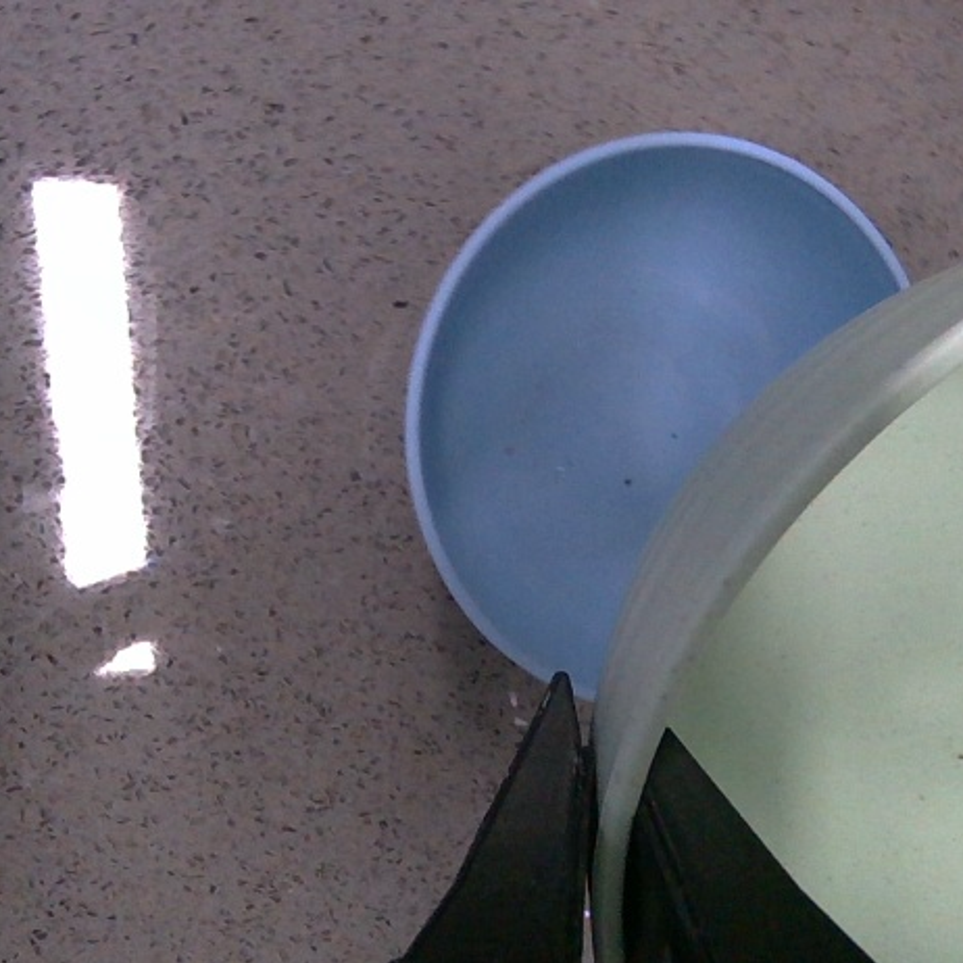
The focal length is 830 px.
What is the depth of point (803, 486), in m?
0.068
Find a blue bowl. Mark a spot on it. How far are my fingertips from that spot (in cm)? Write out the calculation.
Where the fingertips would meet: at (564, 697), depth ≈ 10.0 cm
Blue bowl: at (653, 276), depth ≈ 21.6 cm
Forward = object depth - fingertip depth = 21.6 - 10.0 = 11.6 cm
Right of the fingertips ≈ 3.2 cm
Down from the fingertips ≈ -8.4 cm
Straight-line distance = √(forward² + right² + down²) = √(11.6² + 3.2² + (-8.4)²) = 14.7 cm
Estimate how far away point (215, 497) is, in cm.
21.6
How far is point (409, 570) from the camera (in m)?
0.229
